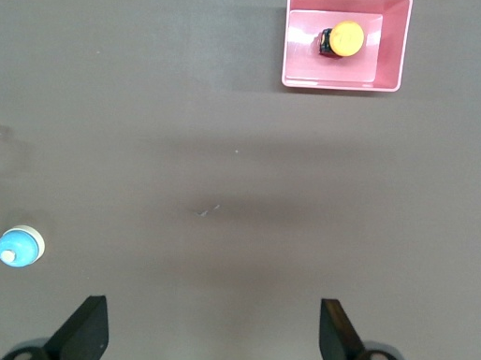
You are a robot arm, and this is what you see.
Would a person facing the camera need to reach to their left to get the yellow cap @ 347,34? Format: JSON
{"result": "yes"}
If the shallow pink plastic tray @ 374,67 slid sideways at a constant speed, which way, left or right, would get it out of the photo later? Format: JSON
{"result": "left"}
